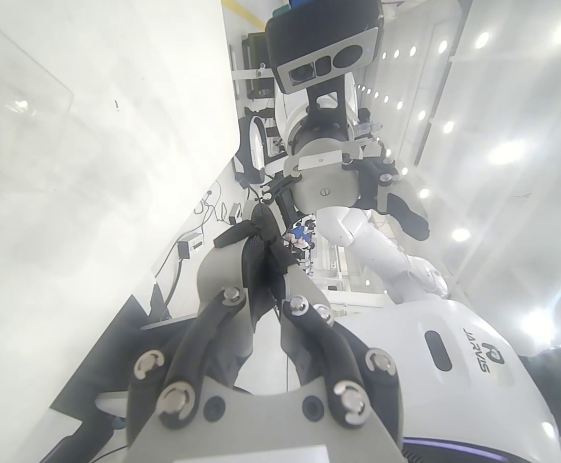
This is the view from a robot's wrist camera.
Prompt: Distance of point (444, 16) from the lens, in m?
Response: about 4.98 metres

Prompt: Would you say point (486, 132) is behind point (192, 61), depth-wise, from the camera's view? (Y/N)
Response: Y

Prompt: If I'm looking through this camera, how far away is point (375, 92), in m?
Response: about 6.58 metres

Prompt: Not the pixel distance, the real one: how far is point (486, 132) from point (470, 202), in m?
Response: about 1.19 metres

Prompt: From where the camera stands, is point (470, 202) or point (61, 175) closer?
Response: point (61, 175)

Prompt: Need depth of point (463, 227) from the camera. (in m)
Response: about 4.60 metres

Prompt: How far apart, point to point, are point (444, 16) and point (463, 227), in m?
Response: about 4.18 metres

